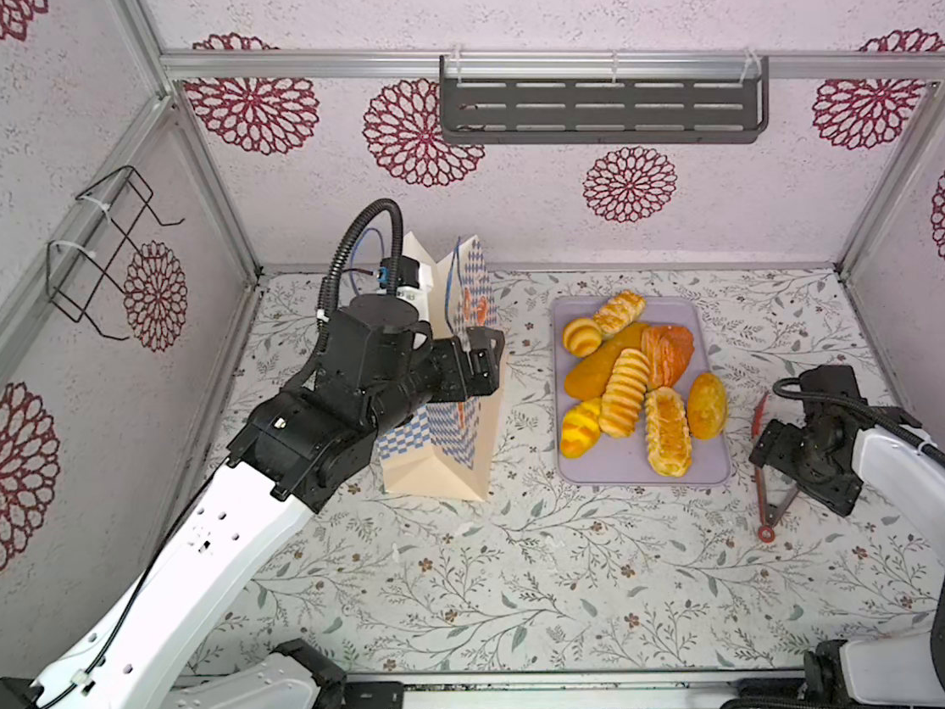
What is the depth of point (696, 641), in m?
0.813
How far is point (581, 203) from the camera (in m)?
1.181
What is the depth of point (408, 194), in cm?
115.1
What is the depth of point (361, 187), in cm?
113.5
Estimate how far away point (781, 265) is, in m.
1.261
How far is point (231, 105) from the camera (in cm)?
101.3
